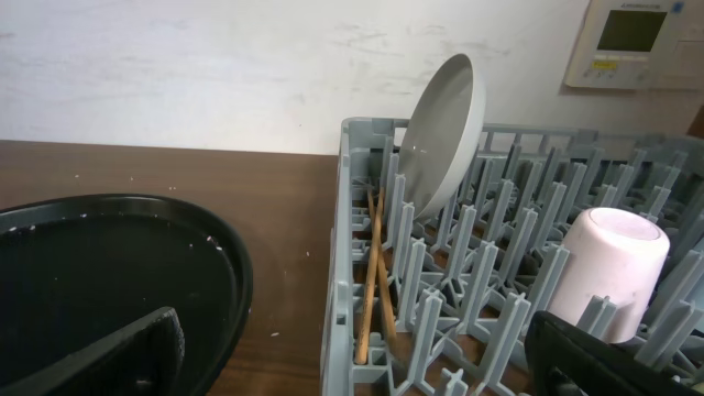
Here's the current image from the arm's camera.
Moving straight along its axis, the tool tip reaches the level of the shallow black tray at (111, 256) after 23.0 cm.
To grasp the shallow black tray at (111, 256), the jaws have to slide left.
